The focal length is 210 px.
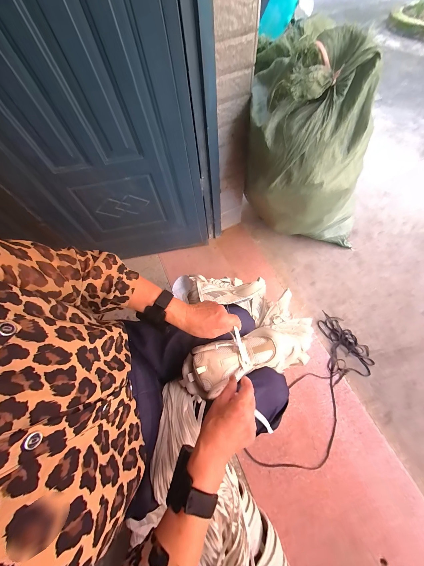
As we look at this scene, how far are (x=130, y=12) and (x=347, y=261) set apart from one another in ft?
3.797

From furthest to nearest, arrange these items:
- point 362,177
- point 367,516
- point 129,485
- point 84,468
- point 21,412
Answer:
1. point 362,177
2. point 367,516
3. point 129,485
4. point 84,468
5. point 21,412

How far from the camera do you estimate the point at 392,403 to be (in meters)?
0.775

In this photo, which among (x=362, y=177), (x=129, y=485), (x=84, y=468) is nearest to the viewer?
(x=84, y=468)

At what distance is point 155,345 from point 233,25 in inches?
29.60

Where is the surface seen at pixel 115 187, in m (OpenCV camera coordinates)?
(-0.332, -0.330, 0.716)

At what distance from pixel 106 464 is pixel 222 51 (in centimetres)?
82.9

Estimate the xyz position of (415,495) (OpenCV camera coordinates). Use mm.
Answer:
(650, 678, 661)

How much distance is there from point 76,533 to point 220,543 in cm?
60.7

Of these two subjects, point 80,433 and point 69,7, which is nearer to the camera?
point 80,433

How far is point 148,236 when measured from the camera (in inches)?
38.45

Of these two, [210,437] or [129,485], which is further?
[210,437]

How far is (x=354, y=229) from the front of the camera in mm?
1149

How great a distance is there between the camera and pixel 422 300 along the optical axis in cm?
96.0

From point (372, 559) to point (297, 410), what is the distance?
418 mm

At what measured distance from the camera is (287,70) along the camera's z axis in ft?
1.806

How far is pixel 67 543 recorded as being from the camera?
16.0 centimetres

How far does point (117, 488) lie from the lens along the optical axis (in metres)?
0.221

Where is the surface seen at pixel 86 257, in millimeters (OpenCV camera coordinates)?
(-192, -39, 318)

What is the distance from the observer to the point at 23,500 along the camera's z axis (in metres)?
0.151

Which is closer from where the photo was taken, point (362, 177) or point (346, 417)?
point (346, 417)

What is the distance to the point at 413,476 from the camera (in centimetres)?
68.3

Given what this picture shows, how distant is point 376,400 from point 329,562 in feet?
1.658
